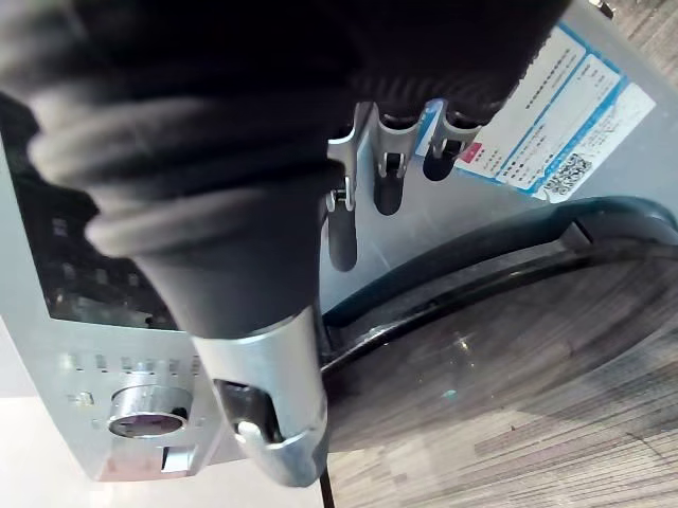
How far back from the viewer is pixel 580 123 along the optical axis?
0.511 feet

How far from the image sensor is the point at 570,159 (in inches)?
6.74

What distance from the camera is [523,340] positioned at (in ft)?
0.86

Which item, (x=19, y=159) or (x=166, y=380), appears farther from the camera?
(x=166, y=380)

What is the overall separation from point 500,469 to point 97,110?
0.92 m

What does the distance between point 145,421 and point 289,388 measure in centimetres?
17.8

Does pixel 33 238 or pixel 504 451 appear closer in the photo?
pixel 33 238

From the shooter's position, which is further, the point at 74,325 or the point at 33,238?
the point at 74,325

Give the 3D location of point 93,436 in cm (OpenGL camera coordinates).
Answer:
(-19.0, -13.8, -25.4)

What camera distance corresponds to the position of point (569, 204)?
7.69 inches

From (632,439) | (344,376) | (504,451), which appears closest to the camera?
(344,376)

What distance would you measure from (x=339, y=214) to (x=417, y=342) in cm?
11.2

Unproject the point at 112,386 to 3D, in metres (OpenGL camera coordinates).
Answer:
(-0.141, -0.079, -0.207)

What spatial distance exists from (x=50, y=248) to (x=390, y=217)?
15.3 centimetres

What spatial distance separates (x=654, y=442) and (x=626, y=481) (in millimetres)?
85

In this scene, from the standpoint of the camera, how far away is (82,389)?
20.2 centimetres

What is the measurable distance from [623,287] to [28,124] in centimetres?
32.9

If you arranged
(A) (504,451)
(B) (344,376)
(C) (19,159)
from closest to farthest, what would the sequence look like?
(C) (19,159) < (B) (344,376) < (A) (504,451)

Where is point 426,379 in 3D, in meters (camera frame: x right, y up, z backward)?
(0.086, -0.101, -0.282)

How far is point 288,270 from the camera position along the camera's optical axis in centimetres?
6.2

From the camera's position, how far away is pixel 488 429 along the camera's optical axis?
2.448ft

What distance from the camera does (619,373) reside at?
53.7cm

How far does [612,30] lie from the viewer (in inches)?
5.02
